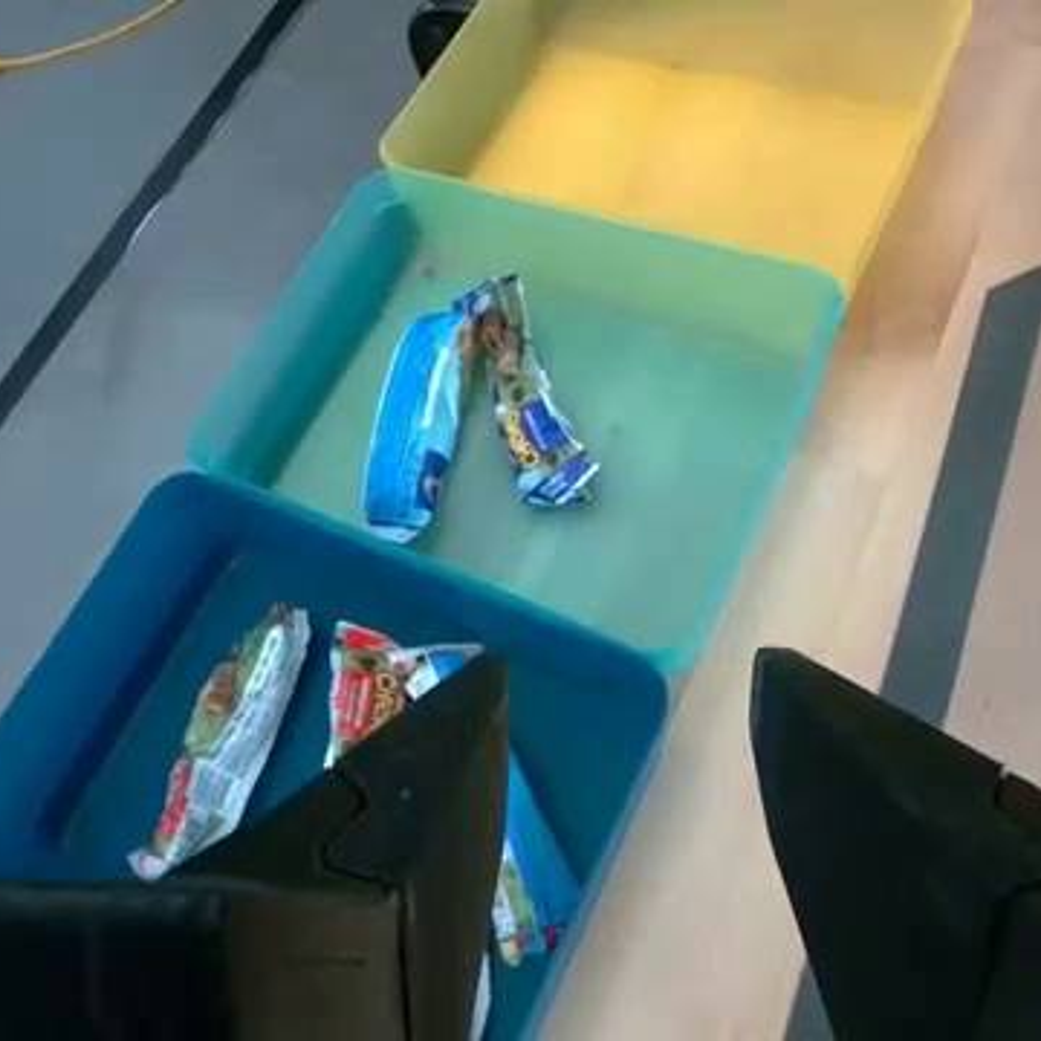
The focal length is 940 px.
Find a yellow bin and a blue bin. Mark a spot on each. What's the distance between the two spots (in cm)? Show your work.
Yellow bin: at (718, 120), depth: about 53.3 cm
Blue bin: at (224, 550), depth: about 46.7 cm
Difference across the image: about 35.8 cm
Depth difference = 53.3 - 46.7 = 6.6 cm
Total distance = sqrt(difference across the image^2 + depth difference^2) = sqrt(35.8^2 + 6.6^2) = 36.4 cm
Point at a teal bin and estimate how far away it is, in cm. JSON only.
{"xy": [678, 328], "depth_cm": 47.3}
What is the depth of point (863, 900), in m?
0.08
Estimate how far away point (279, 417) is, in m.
0.48
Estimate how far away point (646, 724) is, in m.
0.38
